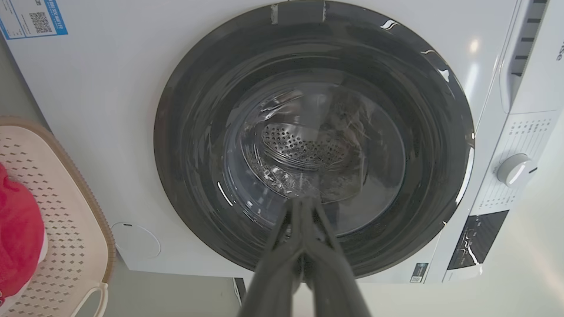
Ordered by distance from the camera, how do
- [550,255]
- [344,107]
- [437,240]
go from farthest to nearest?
[550,255] → [437,240] → [344,107]

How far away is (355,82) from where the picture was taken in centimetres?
37.7

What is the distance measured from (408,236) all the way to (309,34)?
358 mm

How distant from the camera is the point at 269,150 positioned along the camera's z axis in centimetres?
49.1

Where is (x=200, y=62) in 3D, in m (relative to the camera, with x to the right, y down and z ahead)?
(-0.103, -0.122, 0.373)

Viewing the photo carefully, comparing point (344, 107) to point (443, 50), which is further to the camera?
point (344, 107)

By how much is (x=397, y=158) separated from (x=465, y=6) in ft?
0.709

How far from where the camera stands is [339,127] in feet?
1.490

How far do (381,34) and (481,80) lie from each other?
161 millimetres

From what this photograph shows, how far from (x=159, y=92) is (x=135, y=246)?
383 mm

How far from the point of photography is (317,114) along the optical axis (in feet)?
1.463

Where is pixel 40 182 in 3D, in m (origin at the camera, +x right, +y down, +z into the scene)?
(-0.326, 0.033, 0.403)

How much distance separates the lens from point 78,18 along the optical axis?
392 mm

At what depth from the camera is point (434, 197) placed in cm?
42.7

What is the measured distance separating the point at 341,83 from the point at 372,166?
0.158 metres

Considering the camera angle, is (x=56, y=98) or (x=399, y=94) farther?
(x=56, y=98)

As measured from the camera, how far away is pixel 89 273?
18.16 inches

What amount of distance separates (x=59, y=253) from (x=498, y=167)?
28.15 inches

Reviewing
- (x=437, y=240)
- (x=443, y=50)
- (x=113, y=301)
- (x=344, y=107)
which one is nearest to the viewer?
(x=443, y=50)

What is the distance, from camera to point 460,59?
34.6cm

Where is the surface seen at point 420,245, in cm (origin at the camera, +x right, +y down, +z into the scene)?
(23.6, 14.9, 47.0)

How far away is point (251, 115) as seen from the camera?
44.1cm

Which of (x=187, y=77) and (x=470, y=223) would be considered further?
(x=470, y=223)
